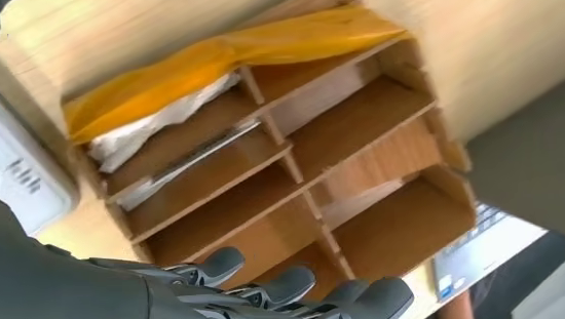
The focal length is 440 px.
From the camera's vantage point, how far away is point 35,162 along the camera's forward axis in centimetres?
26.1

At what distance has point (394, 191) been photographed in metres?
0.339

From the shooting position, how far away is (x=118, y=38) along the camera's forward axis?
0.908 ft

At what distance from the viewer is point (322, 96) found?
30.5 cm

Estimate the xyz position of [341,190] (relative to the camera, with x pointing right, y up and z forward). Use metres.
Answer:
(0.041, -0.022, 0.309)

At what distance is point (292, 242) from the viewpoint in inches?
12.56

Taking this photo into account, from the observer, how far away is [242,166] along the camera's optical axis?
25.6 centimetres

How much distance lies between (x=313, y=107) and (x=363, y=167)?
5.3cm

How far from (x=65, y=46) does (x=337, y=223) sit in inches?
8.48

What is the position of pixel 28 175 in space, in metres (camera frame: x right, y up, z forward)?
(-0.153, -0.010, 0.263)

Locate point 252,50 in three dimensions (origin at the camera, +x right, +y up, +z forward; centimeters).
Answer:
(-1.7, 6.0, 24.9)

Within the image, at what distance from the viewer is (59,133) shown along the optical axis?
0.936ft

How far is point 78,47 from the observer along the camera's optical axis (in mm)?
270

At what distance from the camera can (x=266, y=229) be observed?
1.006ft
